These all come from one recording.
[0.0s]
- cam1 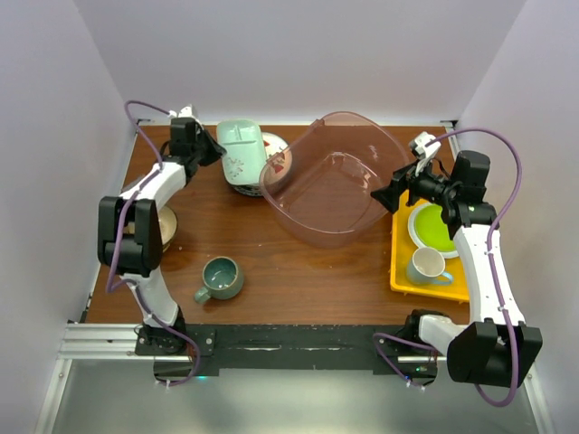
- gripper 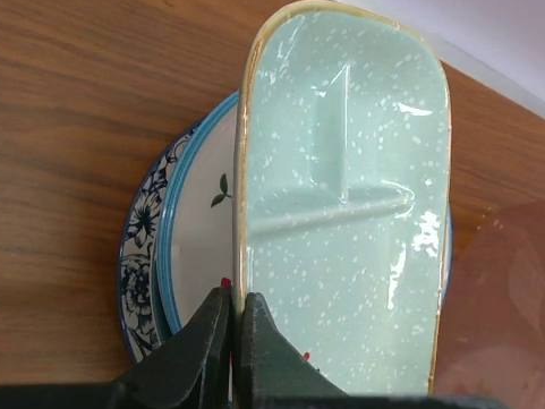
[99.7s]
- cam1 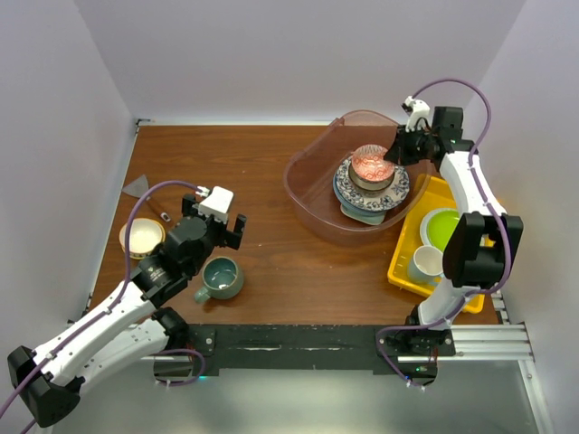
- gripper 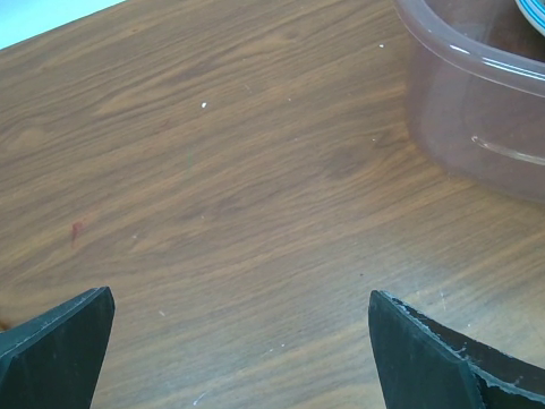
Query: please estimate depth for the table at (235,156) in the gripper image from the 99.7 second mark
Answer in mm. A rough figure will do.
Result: Somewhere near 422 millimeters.
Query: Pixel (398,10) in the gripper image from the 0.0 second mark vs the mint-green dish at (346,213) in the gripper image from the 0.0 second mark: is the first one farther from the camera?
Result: Yes.
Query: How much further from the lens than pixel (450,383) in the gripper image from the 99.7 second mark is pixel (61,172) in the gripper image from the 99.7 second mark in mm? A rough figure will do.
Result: Estimated 359 millimeters.
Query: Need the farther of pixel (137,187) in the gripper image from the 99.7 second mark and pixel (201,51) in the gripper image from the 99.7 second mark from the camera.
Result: It's pixel (201,51) in the gripper image from the 99.7 second mark.
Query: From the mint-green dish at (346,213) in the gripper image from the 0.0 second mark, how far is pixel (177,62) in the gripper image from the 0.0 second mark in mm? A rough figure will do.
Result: Estimated: 152 millimeters.
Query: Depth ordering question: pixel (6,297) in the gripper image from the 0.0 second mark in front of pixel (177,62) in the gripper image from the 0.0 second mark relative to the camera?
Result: Yes.
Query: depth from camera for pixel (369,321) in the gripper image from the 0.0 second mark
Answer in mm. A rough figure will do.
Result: That's 199 millimeters.
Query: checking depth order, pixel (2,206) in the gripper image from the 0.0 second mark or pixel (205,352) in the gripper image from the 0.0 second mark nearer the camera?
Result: Pixel (205,352) in the gripper image from the 0.0 second mark is closer to the camera.
